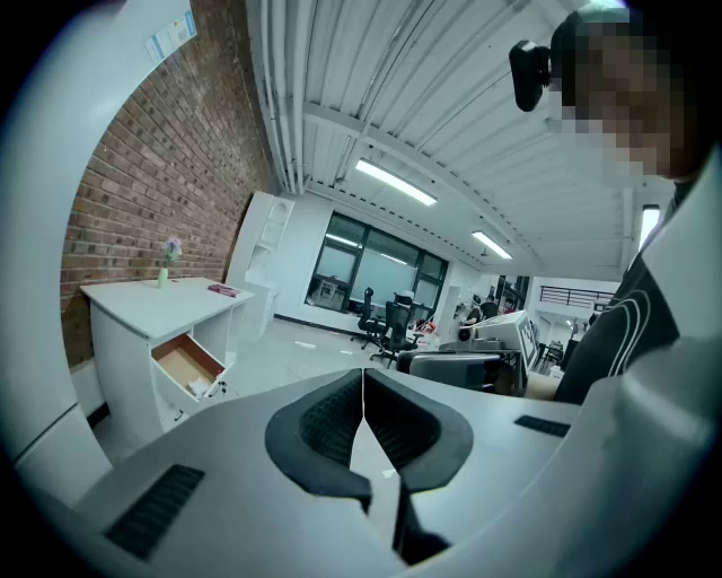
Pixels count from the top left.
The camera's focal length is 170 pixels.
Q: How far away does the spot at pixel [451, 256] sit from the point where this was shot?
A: About 479.6 centimeters
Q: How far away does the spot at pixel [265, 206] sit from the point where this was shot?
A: About 206.7 centimeters
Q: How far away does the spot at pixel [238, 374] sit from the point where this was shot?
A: About 139.2 centimeters
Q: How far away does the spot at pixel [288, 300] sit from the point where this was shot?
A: About 368.0 centimeters
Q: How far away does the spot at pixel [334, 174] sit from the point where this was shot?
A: About 313.8 centimeters
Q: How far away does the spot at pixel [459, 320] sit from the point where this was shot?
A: About 449.9 centimeters
